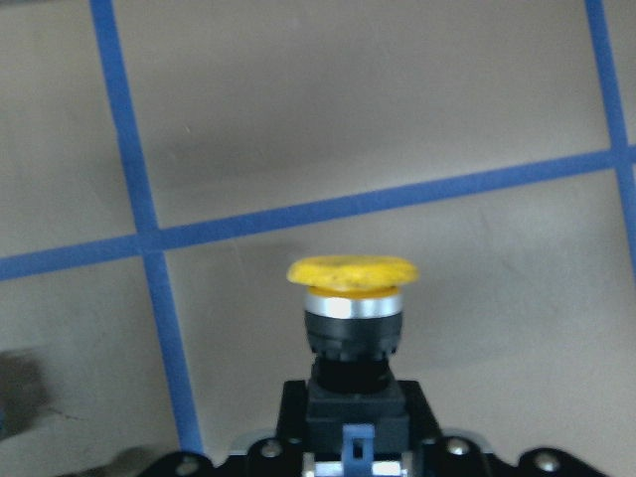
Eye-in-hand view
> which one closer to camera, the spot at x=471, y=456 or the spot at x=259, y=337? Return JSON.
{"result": "spot at x=471, y=456"}
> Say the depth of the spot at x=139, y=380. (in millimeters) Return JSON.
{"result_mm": 208}
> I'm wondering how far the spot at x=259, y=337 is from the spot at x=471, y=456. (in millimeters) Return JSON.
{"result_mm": 123}
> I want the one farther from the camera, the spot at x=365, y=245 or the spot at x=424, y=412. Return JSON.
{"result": "spot at x=365, y=245"}
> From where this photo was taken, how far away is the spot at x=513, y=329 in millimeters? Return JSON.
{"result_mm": 227}
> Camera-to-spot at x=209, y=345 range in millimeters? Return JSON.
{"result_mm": 212}
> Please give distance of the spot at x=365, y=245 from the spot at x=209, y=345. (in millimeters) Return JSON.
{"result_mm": 86}
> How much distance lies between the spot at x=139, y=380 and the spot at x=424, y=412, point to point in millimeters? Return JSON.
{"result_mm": 136}
